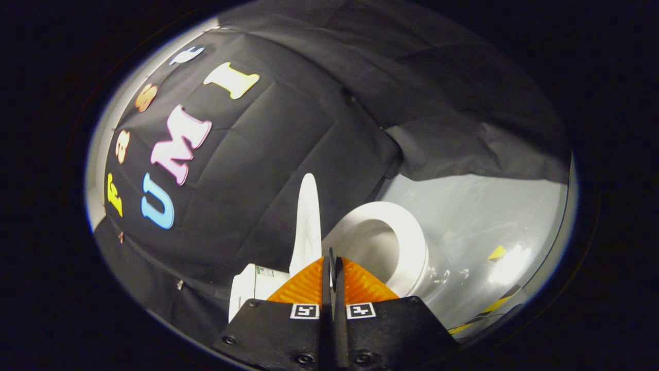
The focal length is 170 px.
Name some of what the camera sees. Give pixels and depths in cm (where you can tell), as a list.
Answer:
- seat ring [406,241]
- pale glossy floor [479,217]
- cistern [252,287]: 39.4 cm

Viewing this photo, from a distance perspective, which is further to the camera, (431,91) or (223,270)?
(223,270)

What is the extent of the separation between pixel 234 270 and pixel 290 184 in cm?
71.1

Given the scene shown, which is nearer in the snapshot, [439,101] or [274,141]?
[439,101]

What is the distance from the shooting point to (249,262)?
80.6 cm

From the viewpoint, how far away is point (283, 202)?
764mm

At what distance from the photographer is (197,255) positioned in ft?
2.249

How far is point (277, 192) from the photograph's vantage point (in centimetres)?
74.2

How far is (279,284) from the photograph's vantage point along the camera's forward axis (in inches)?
18.53

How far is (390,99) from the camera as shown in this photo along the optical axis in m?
0.634

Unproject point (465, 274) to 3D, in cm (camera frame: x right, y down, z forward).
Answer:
(47.5, 34.2, 40.0)

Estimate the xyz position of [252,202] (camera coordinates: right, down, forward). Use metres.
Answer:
(-0.381, 0.055, 0.717)

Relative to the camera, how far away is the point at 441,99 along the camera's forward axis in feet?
1.501

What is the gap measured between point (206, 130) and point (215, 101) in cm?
16.2

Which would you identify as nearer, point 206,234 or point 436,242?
point 436,242

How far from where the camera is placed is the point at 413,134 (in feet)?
2.497

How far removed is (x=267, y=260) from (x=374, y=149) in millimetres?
917

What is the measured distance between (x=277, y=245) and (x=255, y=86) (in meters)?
0.913
